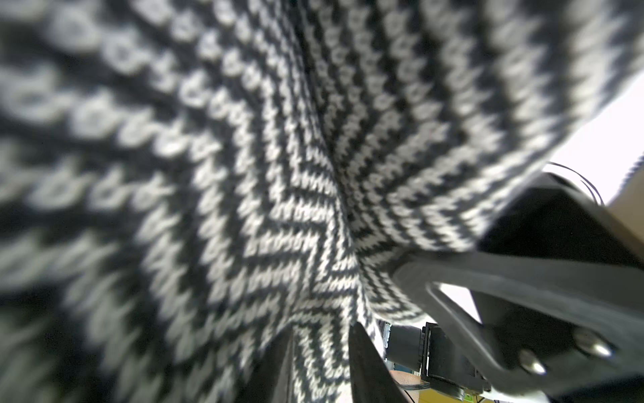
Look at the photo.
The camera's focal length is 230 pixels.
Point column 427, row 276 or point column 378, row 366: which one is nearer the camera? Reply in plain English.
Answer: Point column 378, row 366 is closer to the camera.
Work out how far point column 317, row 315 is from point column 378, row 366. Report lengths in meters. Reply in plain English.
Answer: My estimate is 0.044m.
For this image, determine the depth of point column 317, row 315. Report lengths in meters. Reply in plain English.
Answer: Roughly 0.106m from the viewpoint.
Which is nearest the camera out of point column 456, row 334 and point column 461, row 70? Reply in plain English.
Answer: Point column 461, row 70 is closer to the camera.
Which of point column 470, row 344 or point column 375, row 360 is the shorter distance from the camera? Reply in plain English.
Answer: That's point column 375, row 360.
